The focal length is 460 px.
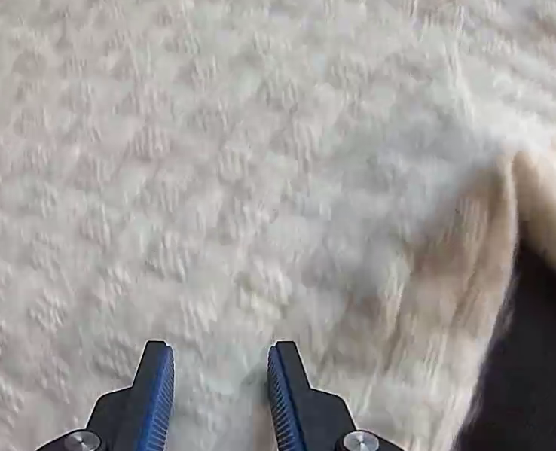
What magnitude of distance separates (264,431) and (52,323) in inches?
3.21

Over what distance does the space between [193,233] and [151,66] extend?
0.085 m

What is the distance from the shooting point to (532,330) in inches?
5.12

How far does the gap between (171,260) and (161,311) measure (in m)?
0.017

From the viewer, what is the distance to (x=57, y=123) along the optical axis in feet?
0.602

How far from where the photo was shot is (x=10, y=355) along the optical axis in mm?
142

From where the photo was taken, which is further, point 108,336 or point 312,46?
point 312,46

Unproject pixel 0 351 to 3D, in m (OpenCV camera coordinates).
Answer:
(-0.100, 0.047, 0.143)

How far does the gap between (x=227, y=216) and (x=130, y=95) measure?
7.4 cm

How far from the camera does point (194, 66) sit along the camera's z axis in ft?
0.596

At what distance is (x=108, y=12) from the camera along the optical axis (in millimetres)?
209

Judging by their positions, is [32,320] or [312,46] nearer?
[32,320]

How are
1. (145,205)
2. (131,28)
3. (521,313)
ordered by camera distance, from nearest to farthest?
(521,313) → (145,205) → (131,28)

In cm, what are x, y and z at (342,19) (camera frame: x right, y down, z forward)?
(2.9, -8.5, 18.0)

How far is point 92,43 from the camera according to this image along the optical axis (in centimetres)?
20.1

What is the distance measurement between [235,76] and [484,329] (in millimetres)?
128

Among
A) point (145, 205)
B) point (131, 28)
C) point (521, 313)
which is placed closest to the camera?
point (521, 313)

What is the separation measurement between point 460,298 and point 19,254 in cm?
15.5

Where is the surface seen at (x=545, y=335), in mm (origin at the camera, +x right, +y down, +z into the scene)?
(87, 34, 129)

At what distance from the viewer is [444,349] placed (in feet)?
0.377

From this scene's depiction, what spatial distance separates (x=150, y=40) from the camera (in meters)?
0.194

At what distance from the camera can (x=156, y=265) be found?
0.147m

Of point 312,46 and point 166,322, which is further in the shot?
point 312,46
